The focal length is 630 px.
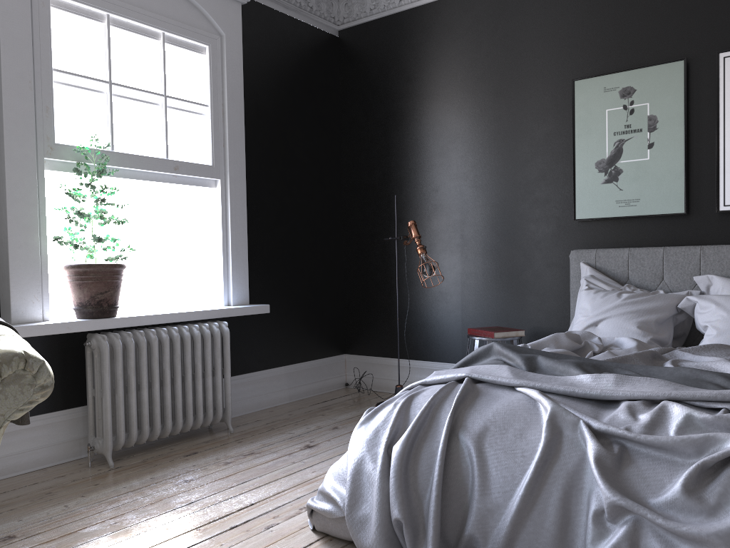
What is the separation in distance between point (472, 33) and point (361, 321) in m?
2.78

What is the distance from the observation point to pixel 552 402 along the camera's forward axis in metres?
2.35

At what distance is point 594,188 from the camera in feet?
15.6

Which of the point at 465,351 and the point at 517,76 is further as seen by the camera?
the point at 465,351

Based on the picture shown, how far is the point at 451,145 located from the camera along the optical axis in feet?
18.1

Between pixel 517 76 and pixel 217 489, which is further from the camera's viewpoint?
pixel 517 76

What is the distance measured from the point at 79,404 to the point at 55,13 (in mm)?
2464

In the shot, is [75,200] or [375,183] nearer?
[75,200]

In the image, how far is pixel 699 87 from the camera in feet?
14.3

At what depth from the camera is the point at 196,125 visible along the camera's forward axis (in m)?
4.76

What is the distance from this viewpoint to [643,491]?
203 cm

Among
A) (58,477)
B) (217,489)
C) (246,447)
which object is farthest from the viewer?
(246,447)

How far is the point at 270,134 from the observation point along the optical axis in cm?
549

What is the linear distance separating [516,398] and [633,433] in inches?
21.2

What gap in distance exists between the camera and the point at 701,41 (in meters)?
4.34

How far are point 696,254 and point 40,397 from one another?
3.99 metres

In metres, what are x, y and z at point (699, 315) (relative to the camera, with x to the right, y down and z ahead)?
(2.06, 0.17, 3.88)

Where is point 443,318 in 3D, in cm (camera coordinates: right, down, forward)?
(70, 29, 564)

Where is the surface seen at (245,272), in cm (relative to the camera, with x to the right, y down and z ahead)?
(-96, -11, 508)

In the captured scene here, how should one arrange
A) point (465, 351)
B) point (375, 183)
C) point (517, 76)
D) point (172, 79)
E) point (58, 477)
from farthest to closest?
point (375, 183) > point (465, 351) > point (517, 76) > point (172, 79) > point (58, 477)

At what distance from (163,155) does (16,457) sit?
7.19 ft

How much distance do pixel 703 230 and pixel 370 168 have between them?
294 cm

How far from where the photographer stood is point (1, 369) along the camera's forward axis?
2149 millimetres
